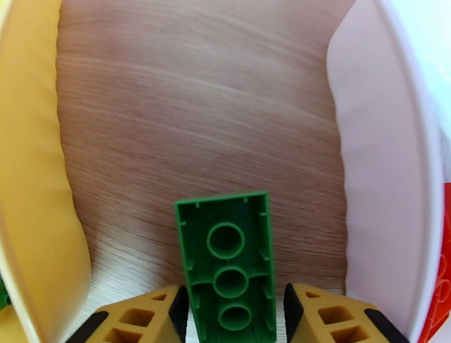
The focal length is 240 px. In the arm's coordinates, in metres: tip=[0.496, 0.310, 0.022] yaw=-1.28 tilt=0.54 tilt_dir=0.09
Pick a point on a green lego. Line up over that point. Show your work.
Green lego: at (224, 231)
Where the gripper would land: (237, 295)
Error right in the picture ≈ -0.005 m
Error up in the picture ≈ 0.029 m
Picture right, in the arm's axes = (cos(yaw), sin(yaw)) = (cos(-1.28), sin(-1.28)) = (0.287, -0.958)
Picture up, in the arm's axes = (-sin(yaw), cos(yaw)) = (0.958, 0.287)
Move = error right · picture right + error up · picture up = -0.005 · (0.287, -0.958) + 0.029 · (0.958, 0.287) = (0.026, 0.013) m
Goal = tip + move = (0.496, 0.310) + (0.026, 0.013) = (0.522, 0.323) m
Distance to move = √(0.026² + 0.013²) = 0.029 m
Lined up before the move (within 0.02 m)? 0.029 ≥ 0.02, so no
